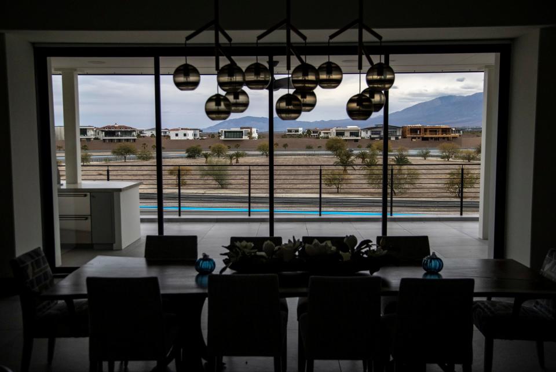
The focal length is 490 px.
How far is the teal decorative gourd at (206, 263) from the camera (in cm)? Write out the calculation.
Edge pixels: (212, 258), (198, 273)
Actual size ≈ 12.5 cm
Size in pixels = sqrt((212 - 198)^2 + (273 - 258)^2) = 21 px
Distance from the camera = focal length * actual size / size in pixels = 490 * 12.5 / 21 = 291.7 cm
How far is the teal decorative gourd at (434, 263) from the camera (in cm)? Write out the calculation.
Edge pixels: (433, 251), (433, 273)
Actual size ≈ 13.3 cm
Size in pixels = 273 - 251 = 22 px
Distance from the camera = focal length * actual size / size in pixels = 490 * 13.3 / 22 = 296.2 cm
